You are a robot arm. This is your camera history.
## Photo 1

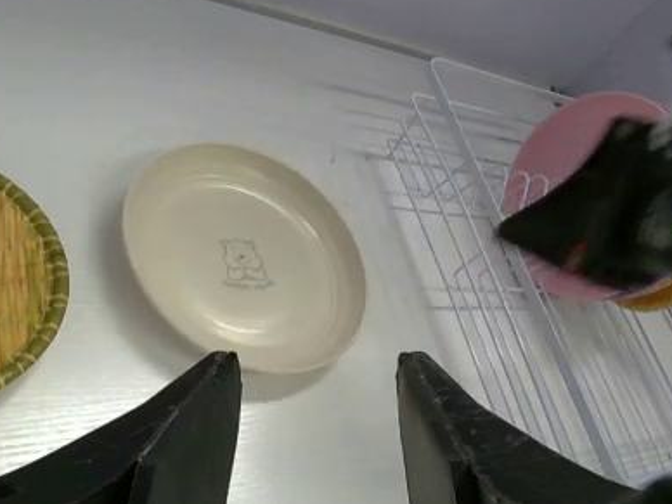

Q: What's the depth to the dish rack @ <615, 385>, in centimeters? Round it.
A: 68
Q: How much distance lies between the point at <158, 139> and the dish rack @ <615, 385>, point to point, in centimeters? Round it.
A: 50
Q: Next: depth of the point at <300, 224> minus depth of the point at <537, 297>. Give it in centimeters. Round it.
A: -11
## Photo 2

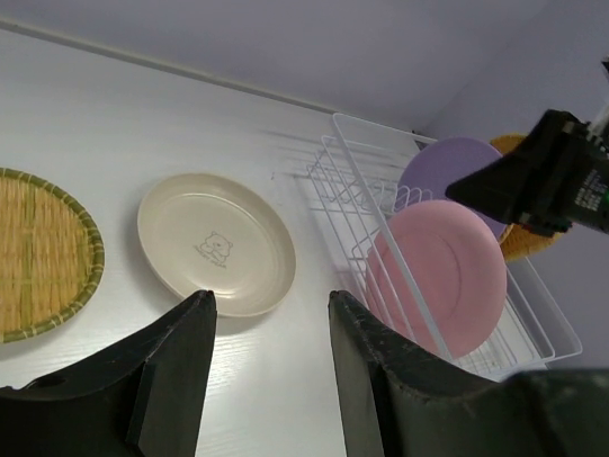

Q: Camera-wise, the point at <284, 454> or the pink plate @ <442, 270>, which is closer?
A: point at <284, 454>
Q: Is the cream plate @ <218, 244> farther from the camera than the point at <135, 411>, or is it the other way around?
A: cream plate @ <218, 244>
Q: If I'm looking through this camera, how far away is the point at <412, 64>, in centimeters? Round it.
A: 90
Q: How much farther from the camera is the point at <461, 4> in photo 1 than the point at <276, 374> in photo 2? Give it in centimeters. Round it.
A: 39
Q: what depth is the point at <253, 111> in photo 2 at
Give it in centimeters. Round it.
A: 74
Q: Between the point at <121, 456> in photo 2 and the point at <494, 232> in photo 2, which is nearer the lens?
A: point at <121, 456> in photo 2
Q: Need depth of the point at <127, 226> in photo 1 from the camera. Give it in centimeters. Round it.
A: 47
